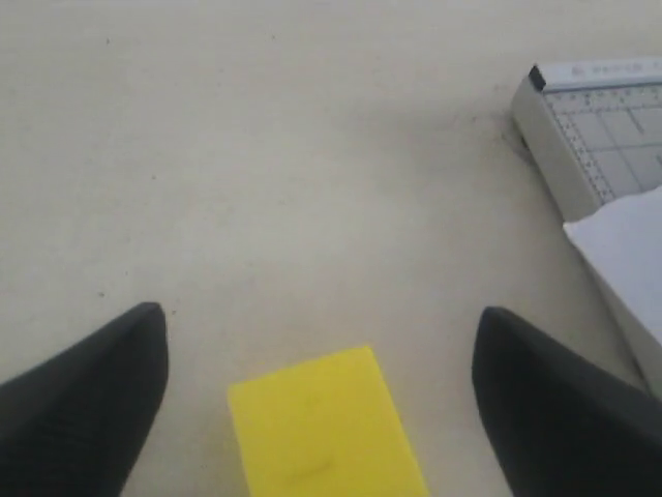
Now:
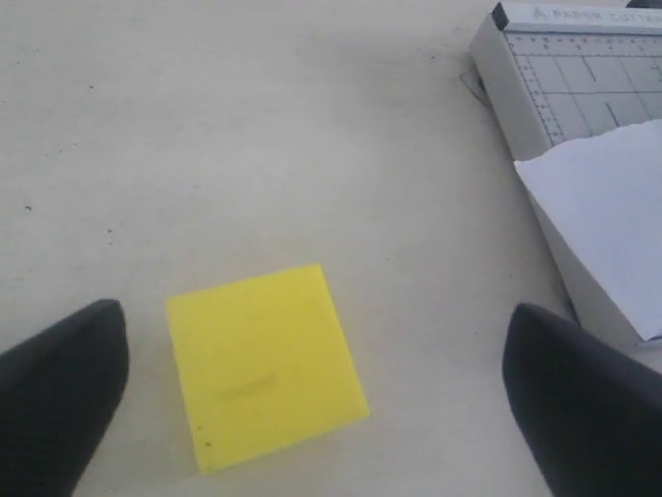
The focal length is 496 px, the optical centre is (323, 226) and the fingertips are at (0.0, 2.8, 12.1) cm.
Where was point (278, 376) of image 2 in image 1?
[335, 461]
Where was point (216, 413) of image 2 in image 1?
out of view
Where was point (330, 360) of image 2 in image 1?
[385, 445]
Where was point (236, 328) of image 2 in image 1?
[293, 415]
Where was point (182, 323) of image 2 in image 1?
[243, 413]
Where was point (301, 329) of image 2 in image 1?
[355, 413]
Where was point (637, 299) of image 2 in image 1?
out of view
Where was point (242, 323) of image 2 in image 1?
[299, 409]
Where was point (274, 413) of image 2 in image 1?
out of view
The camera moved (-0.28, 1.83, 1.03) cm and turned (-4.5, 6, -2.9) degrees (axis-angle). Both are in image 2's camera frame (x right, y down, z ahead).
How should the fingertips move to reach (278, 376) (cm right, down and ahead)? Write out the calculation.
Match in image 1: (335, 461)
Lens distortion: small
Without the rotation = (335, 461) rotated by (4.5, -6, 2.9) degrees = (273, 415)
Parallax in y = 415 − 376 = 39 px
Pixels from centre = 415 − 226 = 189 px
Depth = (focal length × move down − pixels from centre × move ahead) ÷ parallax = (496 × 1.83 − 189 × 1.03) ÷ 39 = (907.68 − 194.67) ÷ 39 = 713.01 ÷ 39 = 18.3 cm
Right of the camera = (x − centre x) × depth ÷ focal length = (278 − 323) × 18.3 ÷ 496 = -1.7 cm
Down from the camera = (y − centre y) × depth ÷ focal length = (376 − 226) × 18.3 ÷ 496 = 5.5 cm
Offset = (right, down, depth) − fingertips = (-1.7, 5.5, 18.3) − (0.0, 2.8, 12.1) = (-1.7, 2.7, 6.2) cm
Would closing now pinch that exact spot? no
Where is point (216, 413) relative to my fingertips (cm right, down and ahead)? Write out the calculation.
Match in image 1: out of view, so can't triangulate
Depth by eye ≈ 17.0 cm
Right of the camera = (x − centre x) × depth ÷ focal length = (216 − 323) × 17.0 ÷ 496 = -3.7 cm
Down from the camera = (y − centre y) × depth ÷ focal length = (413 − 226) × 17.0 ÷ 496 = 6.4 cm
Offset = (right, down, depth) − fingertips = (-3.7, 6.4, 17.0) − (0.0, 2.8, 12.1) = (-3.7, 3.6, 4.9) cm
Would closing now pinch that exact spot? no
